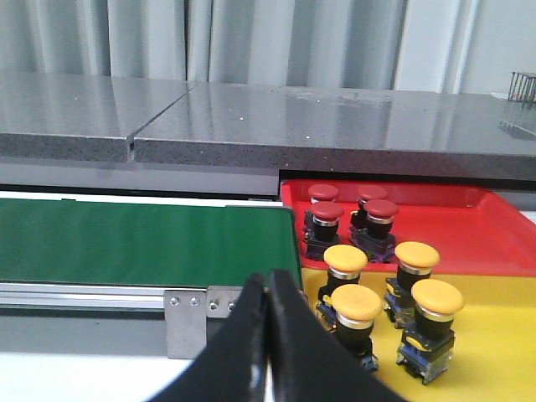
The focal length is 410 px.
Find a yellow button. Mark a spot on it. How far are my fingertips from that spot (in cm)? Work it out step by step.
Where the fingertips would meet: at (276, 304), depth ≈ 11.7 cm
Yellow button: at (354, 301), depth ≈ 30.8 cm
Ahead = object depth - fingertip depth = 30.8 - 11.7 = 19.1 cm
Right of the fingertips ≈ 6.3 cm
Down from the fingertips ≈ 5.0 cm
Straight-line distance = sqrt(ahead^2 + right^2 + down^2) = sqrt(19.1^2 + 6.3^2 + 5.0^2) = 20.7 cm
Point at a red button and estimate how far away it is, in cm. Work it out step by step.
Pixel: (328, 211)
Edges: (311, 211), (342, 211)
Size in the image = 342 - 311 = 31 px
Physical size ≈ 3.5 cm
Distance = focal length * physical size / size in the image = 410 * 3.5 / 31 = 46.3 cm
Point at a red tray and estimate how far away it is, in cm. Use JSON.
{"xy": [481, 236], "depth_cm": 56.4}
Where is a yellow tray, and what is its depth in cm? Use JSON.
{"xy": [492, 368], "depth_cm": 35.0}
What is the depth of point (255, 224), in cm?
42.8
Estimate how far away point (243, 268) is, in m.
0.35
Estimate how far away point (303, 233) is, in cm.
55.1
